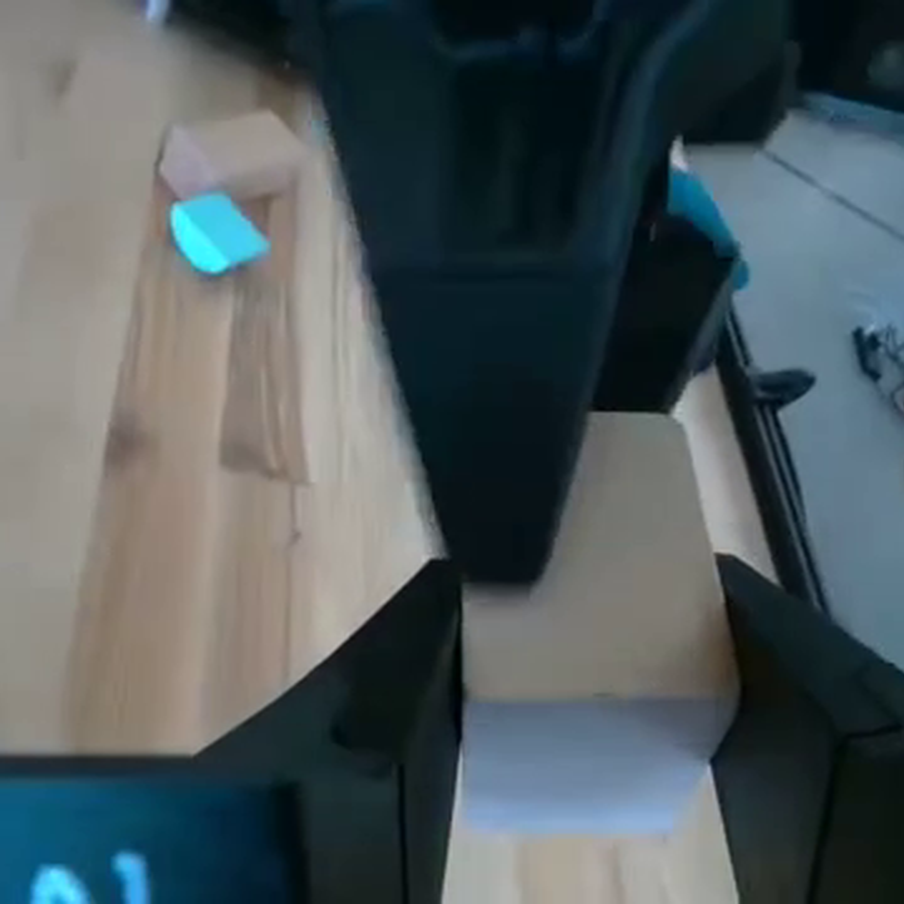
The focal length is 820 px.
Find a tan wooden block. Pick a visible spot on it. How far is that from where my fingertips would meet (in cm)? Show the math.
Where the fingertips would meet: pixel (564, 596), depth ~ 10.9 cm
Tan wooden block: pixel (234, 154), depth ~ 39.6 cm
Forward = object depth - fingertip depth = 39.6 - 10.9 = 28.7 cm
Right of the fingertips ~ -13.3 cm
Down from the fingertips ~ -16.6 cm
Straight-line distance = sqrt(forward**2 + right**2 + down**2) = sqrt(28.7**2 + (-13.3)**2 + (-16.6)**2) = 35.7 cm
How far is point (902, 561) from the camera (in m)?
2.387
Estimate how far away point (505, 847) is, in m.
0.329
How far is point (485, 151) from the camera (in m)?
0.094
